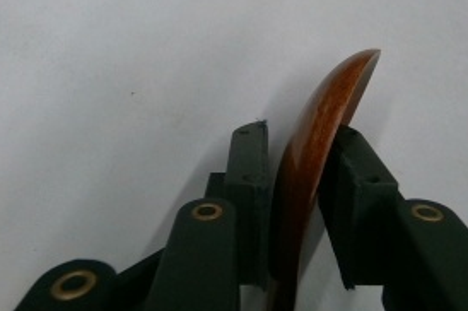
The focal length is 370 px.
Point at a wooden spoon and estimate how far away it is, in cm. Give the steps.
Location: (332, 103)
Endpoints: (268, 297), (345, 60)
Span in pixels = √((345 - 268)² + (297 - 60)²) = 249 px
True span ≈ 5.8 cm
Depth = focal length · true span / span in pixels = 370 · 5.8 / 249 = 8.6 cm
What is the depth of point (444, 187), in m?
0.118
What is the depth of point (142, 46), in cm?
12.8
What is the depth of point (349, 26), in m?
0.139
